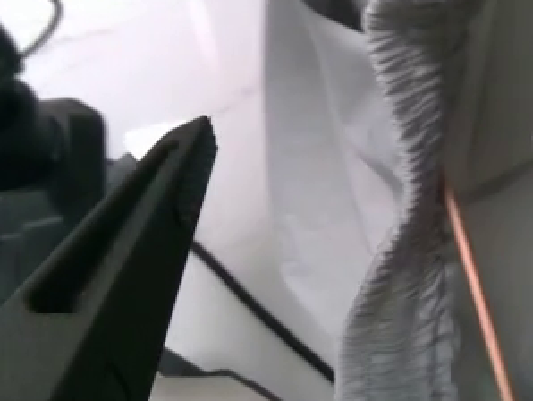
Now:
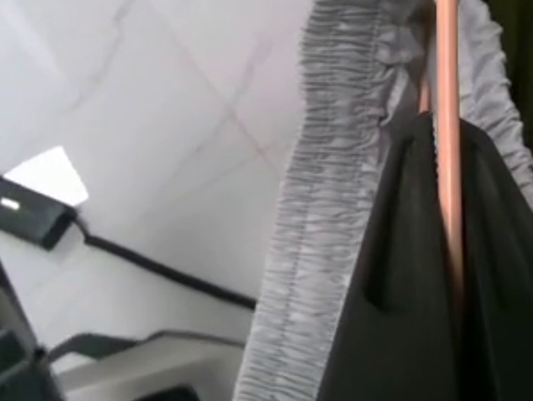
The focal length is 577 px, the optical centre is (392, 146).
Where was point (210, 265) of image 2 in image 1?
[290, 310]
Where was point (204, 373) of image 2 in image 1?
out of view
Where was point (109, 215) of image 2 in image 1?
[217, 228]
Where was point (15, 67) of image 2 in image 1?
[183, 62]
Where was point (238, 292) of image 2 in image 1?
[308, 347]
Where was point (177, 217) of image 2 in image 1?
[276, 251]
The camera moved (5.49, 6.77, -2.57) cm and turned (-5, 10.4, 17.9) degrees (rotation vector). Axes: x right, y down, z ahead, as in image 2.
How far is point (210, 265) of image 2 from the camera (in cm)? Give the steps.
In image 1: (290, 310)
Lens distortion: small
Corrected for the turn = (290, 310) rotated by (5, -10.4, -17.9) degrees = (233, 303)
Disparity in y = 303 - 265 = 38 px
Pixels from centre = 303 - 146 = 157 px
Depth = (focal length · move down - pixels from centre · move ahead) / disparity = (577 · 6.77 - 157 · (-2.57)) / 38 = (3906.29 - (-403.49)) / 38 = 4309.78 / 38 = 113.4 cm
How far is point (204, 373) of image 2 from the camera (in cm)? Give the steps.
In image 1: out of view, so can't triangulate
Depth by eye ≈ 83.2 cm
